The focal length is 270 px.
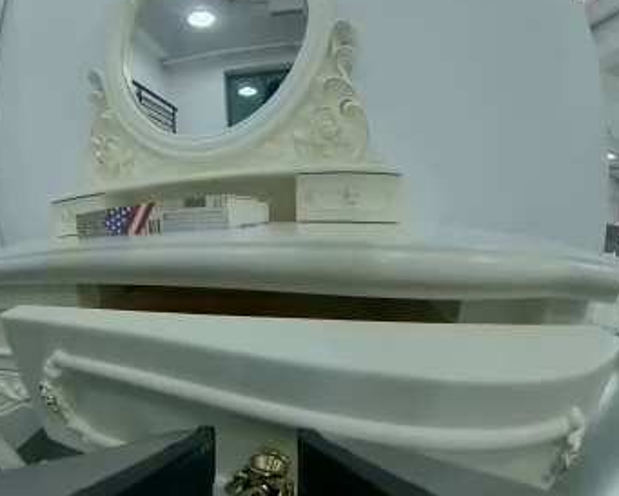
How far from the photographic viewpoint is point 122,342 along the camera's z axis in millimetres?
99

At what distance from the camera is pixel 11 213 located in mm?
586

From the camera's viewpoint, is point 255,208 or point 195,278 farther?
point 255,208

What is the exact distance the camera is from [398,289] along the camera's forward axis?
147 millimetres

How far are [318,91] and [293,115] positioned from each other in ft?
0.228

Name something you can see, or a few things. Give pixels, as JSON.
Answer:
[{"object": "gold knob", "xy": [258, 484]}]

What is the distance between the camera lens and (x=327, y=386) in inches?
3.74

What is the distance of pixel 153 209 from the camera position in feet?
0.949

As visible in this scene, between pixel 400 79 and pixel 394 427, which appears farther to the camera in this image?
pixel 400 79

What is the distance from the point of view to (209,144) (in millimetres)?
543

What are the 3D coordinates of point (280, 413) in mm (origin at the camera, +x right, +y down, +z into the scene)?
(-10, 64, 94)

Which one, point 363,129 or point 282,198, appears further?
point 363,129

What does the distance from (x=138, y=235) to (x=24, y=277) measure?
0.464ft

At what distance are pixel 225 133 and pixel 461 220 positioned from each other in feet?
1.719

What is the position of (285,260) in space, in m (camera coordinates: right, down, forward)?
(-0.013, 0.007, 0.150)

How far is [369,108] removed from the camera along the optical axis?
0.550m

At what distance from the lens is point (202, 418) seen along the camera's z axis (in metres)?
0.097

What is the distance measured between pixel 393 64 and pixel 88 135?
735 mm
